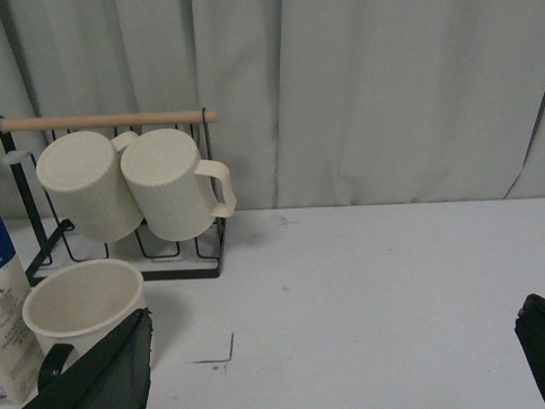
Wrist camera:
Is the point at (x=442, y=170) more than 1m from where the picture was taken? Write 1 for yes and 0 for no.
0
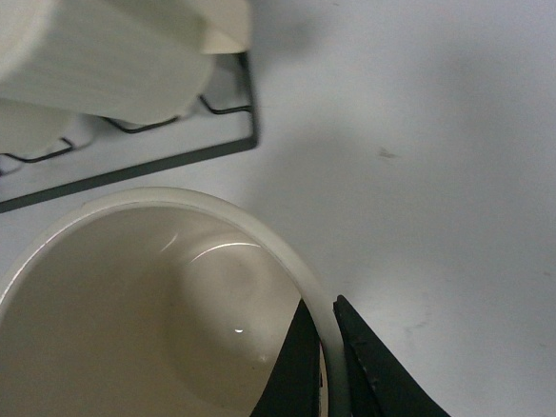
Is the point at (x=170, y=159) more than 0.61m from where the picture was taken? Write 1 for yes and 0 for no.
0
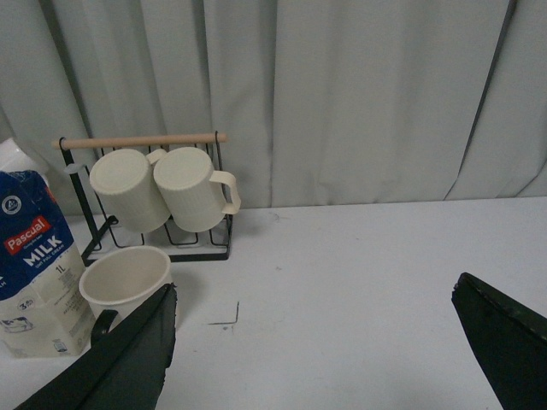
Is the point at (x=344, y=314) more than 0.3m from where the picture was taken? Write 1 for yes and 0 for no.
1
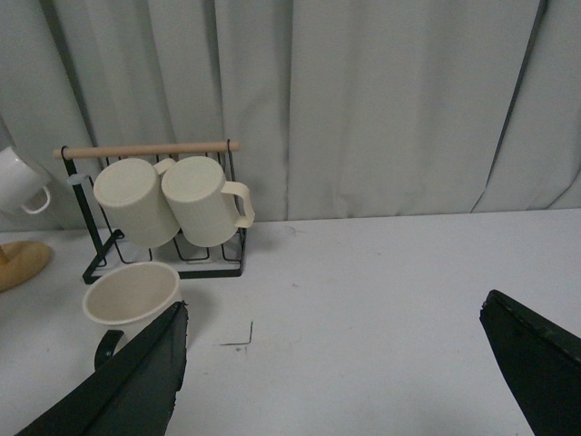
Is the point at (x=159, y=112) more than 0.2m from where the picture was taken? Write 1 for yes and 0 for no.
1
